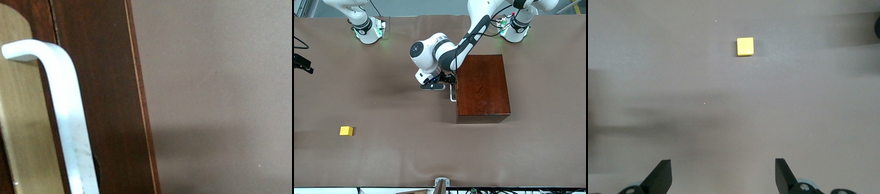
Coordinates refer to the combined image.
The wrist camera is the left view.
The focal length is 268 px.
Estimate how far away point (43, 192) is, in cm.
14.6
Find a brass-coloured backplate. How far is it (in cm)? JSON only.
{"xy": [21, 149], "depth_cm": 13.7}
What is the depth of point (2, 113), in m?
0.129
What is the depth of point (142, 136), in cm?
27.0
